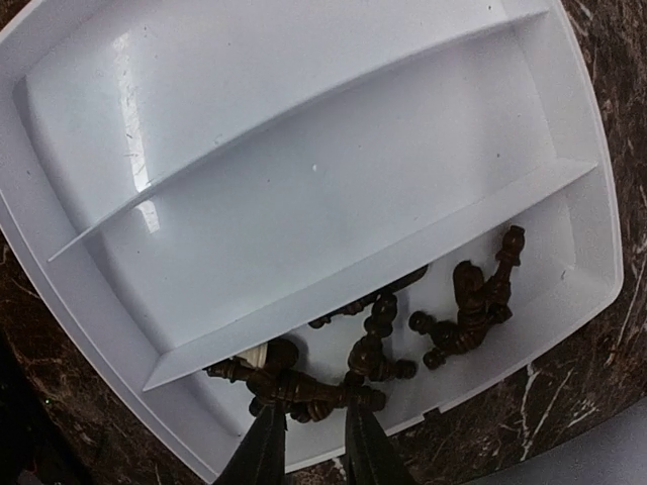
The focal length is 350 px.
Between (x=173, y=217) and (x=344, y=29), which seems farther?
(x=173, y=217)

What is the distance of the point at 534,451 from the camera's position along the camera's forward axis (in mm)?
251

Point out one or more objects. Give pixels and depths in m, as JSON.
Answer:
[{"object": "white tray", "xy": [303, 152], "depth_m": 0.154}]

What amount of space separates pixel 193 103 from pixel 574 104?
0.184 metres

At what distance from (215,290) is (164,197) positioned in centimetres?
5.3

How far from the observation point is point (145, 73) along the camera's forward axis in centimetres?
13.6

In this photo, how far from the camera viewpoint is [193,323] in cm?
17.6

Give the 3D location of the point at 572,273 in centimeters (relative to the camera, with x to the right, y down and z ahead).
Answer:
(16.8, 2.0, 18.2)

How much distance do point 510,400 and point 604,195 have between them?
16.9 centimetres

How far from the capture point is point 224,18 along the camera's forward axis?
132 millimetres

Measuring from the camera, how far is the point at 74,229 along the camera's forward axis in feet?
0.504

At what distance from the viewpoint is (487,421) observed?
225mm

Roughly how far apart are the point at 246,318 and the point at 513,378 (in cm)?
19.5

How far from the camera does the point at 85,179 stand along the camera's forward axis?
148mm

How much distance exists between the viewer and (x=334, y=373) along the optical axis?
0.617 ft

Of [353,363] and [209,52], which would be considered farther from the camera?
[353,363]

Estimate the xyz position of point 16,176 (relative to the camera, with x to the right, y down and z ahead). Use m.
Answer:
(-0.143, -0.032, 0.121)
